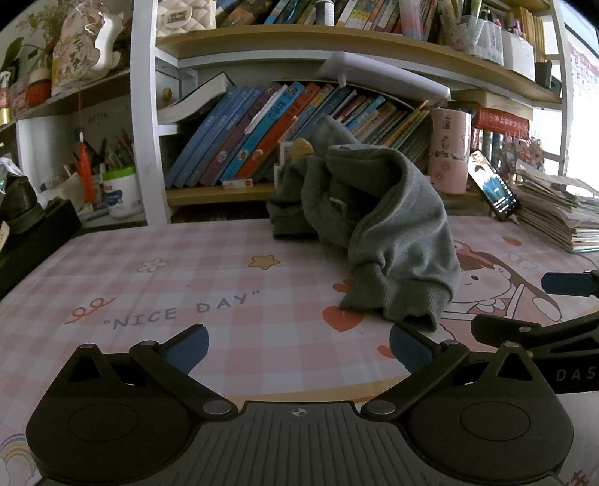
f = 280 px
What's the range from the camera to the grey sweatshirt at (378, 228)? Roughly is fine.
=> 26 cm
Which is closer: the surface at (122, 271), the surface at (271, 42)?
=> the surface at (122, 271)
From this vantage point, how far off is the pink checked table mat at (195, 284)? Roughly is fine.
=> 27 cm
Give me the depth of the surface at (358, 277). Roughly is fine.
=> 25 cm
camera-to-surface at (321, 86) minus camera-to-surface at (120, 239)? Roughly is fine.
=> 7 cm
Need depth of the surface at (431, 258) from the camera. Roughly is fine.
=> 28 cm
How far back from the lens is the surface at (194, 277)? Roughly is fine.
=> 29 cm
